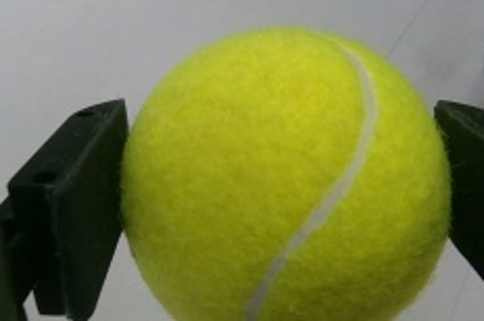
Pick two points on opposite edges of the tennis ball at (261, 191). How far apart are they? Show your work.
Real size ≈ 6.5 cm
Edges: (124, 191), (449, 191)
Size in the image = 449 - 124 = 325 px
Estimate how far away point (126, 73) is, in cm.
24.4
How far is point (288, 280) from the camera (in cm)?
7.7
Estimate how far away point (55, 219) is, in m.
0.075
